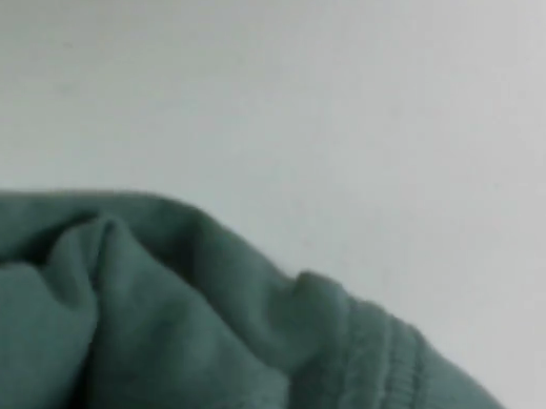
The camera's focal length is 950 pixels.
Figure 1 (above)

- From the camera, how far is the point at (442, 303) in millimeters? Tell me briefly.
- Maybe 117 mm.
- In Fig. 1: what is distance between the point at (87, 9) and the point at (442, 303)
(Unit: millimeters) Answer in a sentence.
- I get 54 mm.
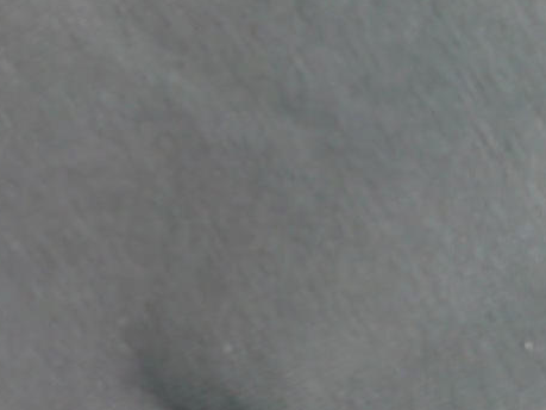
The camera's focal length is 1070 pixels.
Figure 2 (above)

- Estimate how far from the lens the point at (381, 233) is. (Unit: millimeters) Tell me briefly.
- Somewhere near 105 mm.
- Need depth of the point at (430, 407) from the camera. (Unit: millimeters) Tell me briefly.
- Maybe 108 mm.
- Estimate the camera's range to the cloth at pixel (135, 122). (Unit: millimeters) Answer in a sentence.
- I'd say 105 mm.
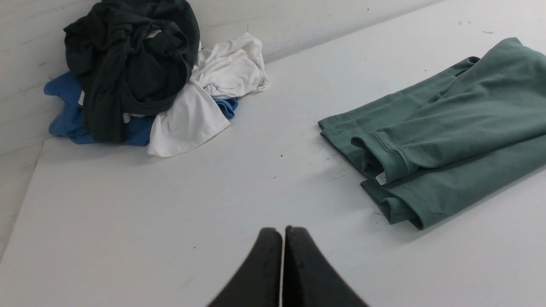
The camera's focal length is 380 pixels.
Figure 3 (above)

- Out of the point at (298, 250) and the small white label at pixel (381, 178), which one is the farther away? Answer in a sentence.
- It's the small white label at pixel (381, 178).
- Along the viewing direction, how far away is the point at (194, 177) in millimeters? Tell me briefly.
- Looks like 585 mm.
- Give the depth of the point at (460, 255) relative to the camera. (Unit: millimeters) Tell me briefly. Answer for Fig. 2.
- 105 mm, roughly.
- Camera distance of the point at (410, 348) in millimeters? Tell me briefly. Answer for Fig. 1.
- Close to 98 mm.
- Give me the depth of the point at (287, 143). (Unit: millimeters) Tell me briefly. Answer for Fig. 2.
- 105 mm or so.
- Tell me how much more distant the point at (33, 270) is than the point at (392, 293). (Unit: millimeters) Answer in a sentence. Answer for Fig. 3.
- My estimate is 142 mm.
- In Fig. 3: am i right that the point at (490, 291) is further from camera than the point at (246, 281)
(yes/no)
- yes
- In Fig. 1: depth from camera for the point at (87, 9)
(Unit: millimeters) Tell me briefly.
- Close to 102 mm.
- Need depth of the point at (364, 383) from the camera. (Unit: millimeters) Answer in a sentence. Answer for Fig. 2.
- That's 107 mm.
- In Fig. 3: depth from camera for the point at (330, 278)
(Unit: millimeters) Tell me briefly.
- Roughly 85 mm.
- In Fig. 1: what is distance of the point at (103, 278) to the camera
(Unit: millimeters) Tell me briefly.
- Depth: 100 mm.
